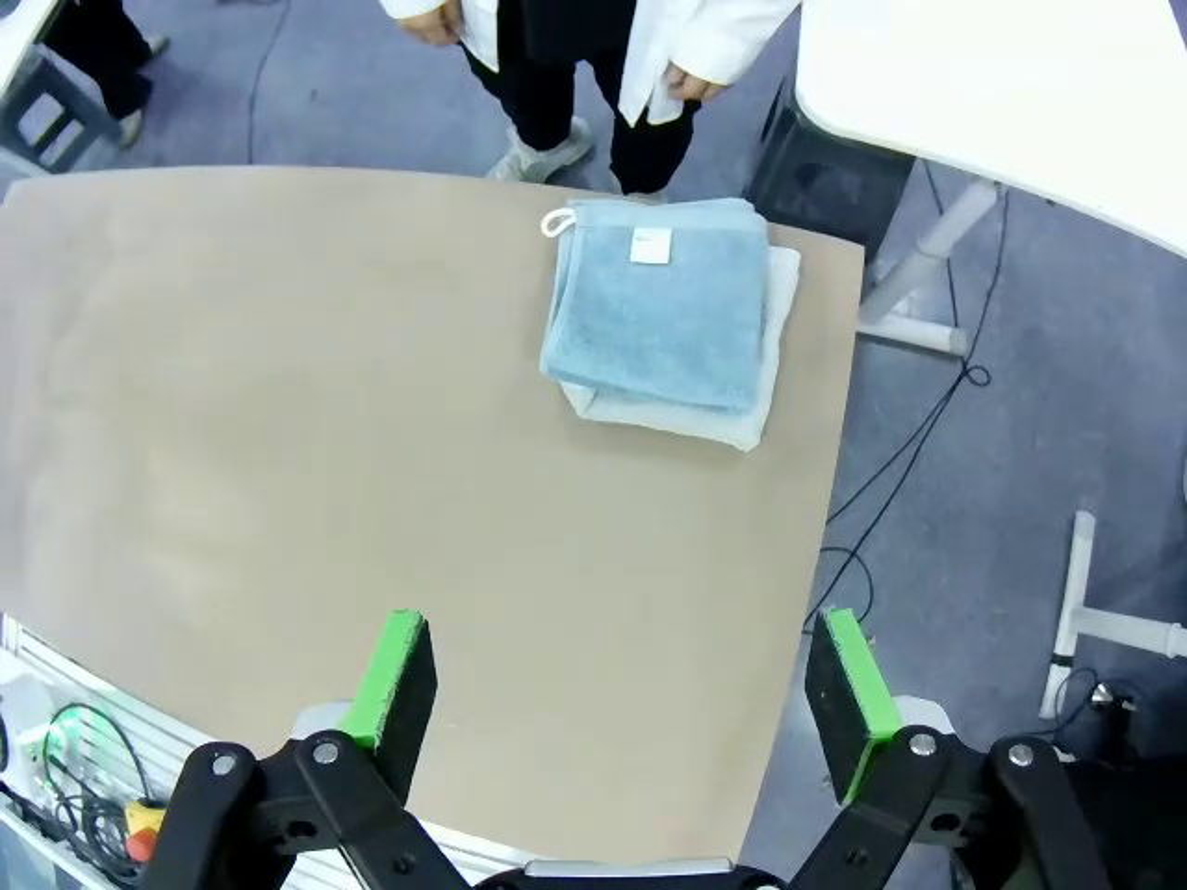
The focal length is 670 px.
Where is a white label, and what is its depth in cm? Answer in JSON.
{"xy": [653, 241], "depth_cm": 54.5}
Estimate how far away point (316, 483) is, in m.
0.587
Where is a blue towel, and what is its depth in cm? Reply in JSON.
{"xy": [670, 332], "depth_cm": 52.3}
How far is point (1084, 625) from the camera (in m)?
1.246
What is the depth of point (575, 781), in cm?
53.9
